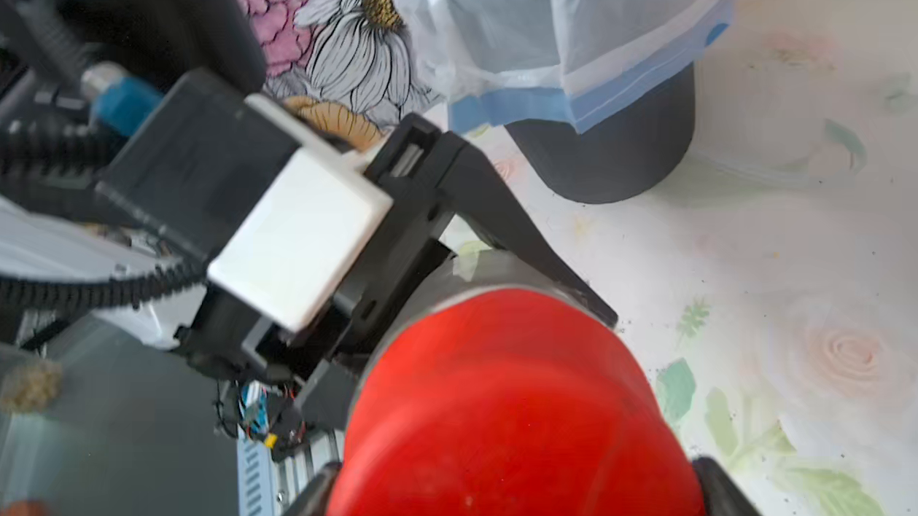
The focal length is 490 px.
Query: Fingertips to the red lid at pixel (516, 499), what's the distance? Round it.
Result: I'd put it at 3 cm.
